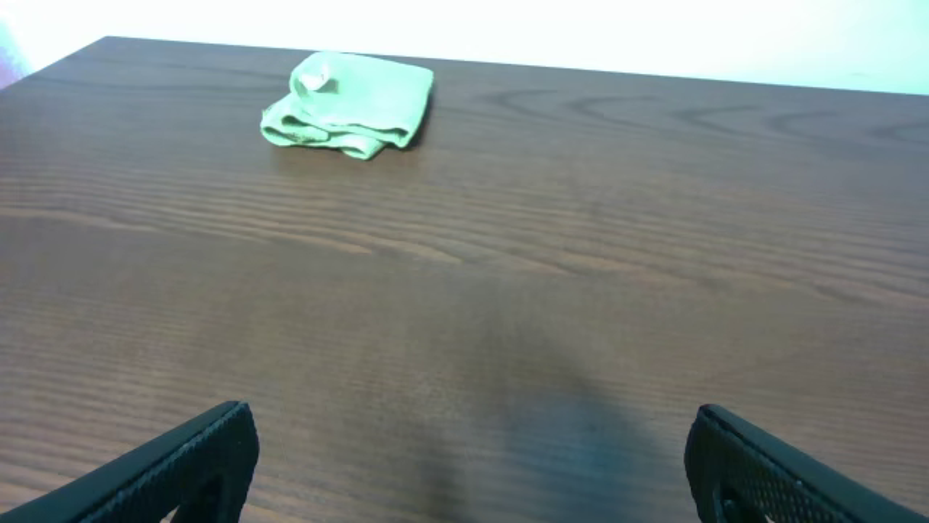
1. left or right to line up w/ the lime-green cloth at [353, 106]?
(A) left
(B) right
A
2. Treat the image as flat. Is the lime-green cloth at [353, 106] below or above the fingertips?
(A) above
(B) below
A
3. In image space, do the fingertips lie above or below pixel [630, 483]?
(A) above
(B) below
A
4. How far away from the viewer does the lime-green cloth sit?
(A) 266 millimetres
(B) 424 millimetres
B
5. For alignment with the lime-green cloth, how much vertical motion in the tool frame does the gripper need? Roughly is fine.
11 millimetres up
